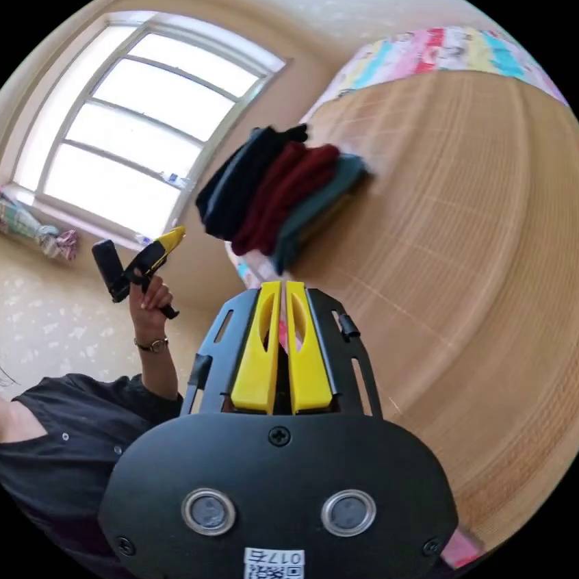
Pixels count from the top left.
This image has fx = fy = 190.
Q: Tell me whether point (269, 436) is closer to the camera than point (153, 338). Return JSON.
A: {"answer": true}
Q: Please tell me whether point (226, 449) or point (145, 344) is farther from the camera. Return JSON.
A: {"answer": "point (145, 344)"}
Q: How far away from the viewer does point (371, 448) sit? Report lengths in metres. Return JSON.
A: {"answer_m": 0.040}
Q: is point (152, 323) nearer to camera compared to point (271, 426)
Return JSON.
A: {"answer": false}
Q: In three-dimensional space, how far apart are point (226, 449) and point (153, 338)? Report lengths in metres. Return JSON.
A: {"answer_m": 0.368}
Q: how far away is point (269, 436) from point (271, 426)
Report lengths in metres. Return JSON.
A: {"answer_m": 0.003}
